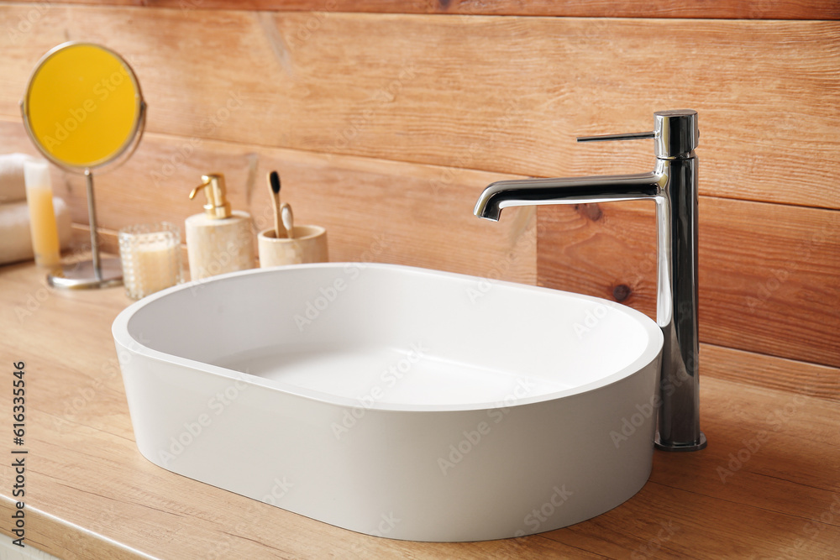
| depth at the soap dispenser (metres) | 1.7 |
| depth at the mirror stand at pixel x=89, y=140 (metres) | 1.8 |
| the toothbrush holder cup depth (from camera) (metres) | 1.6 |
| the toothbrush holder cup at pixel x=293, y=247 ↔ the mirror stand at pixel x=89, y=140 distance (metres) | 0.4 |
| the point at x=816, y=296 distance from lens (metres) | 1.4 |
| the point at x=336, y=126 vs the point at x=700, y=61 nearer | point at x=700, y=61 |
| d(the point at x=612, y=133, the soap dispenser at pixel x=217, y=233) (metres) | 0.5 |
